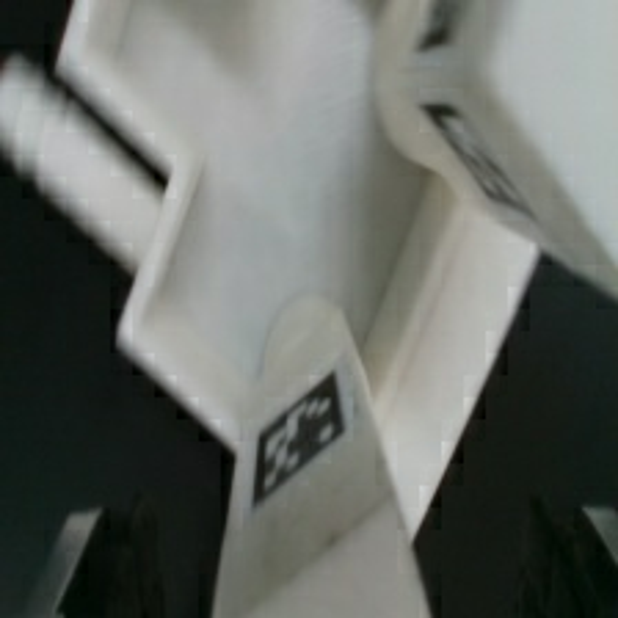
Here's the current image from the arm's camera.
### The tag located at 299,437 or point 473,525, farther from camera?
My answer is point 473,525.

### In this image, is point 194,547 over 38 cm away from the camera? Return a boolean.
false

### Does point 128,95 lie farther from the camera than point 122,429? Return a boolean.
false

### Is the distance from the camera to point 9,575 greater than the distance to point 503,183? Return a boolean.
true

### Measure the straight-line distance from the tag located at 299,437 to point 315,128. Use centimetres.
~7.0 cm

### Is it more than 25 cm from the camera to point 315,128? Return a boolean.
false

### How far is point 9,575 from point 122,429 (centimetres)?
Roughly 5.3 cm.

